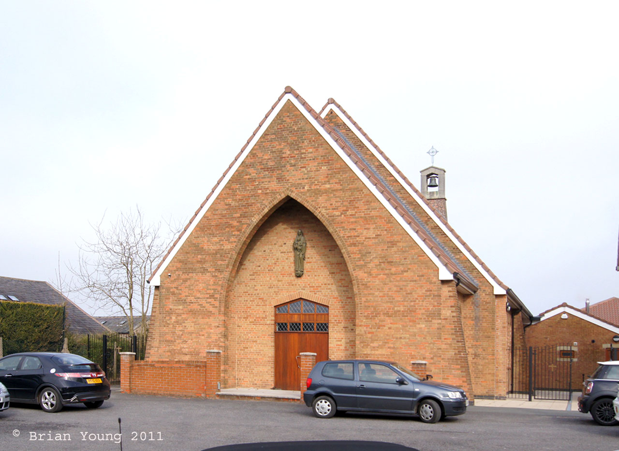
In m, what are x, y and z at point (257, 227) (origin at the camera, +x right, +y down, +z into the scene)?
(-1.65, 0.08, 18.70)

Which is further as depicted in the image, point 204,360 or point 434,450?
point 204,360

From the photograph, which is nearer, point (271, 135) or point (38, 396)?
point (38, 396)

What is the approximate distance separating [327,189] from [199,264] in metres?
4.79

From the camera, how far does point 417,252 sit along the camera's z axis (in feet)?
53.9

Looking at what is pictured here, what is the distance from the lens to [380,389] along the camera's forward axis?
1269cm

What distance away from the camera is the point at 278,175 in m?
18.6

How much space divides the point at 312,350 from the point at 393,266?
13.3 ft

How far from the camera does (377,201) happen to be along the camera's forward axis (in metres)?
17.2

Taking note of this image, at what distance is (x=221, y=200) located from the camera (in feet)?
62.7

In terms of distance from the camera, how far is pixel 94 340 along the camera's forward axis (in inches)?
952

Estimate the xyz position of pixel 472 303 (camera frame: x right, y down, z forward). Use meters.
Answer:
(5.54, 2.65, 20.20)

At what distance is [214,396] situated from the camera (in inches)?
678

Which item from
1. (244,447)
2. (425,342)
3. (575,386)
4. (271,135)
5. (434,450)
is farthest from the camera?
(575,386)

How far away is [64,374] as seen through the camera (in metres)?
13.4

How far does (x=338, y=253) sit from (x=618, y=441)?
9600mm

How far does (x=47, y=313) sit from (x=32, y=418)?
1512 cm

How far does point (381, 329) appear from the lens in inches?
649

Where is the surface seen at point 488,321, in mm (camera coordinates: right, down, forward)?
(6053, 3251, 20062)

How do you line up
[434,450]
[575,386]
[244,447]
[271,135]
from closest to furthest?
[244,447] < [434,450] < [271,135] < [575,386]

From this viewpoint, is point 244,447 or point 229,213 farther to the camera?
point 229,213

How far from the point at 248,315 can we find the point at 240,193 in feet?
13.1

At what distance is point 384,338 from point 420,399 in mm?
4003
